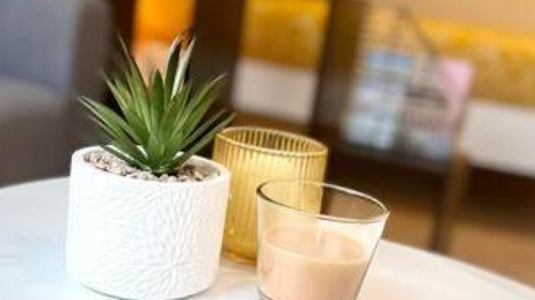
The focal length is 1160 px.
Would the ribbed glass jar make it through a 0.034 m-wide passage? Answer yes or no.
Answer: No.
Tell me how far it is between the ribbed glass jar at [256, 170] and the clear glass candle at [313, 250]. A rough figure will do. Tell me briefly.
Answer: Around 0.10 m, point to point.
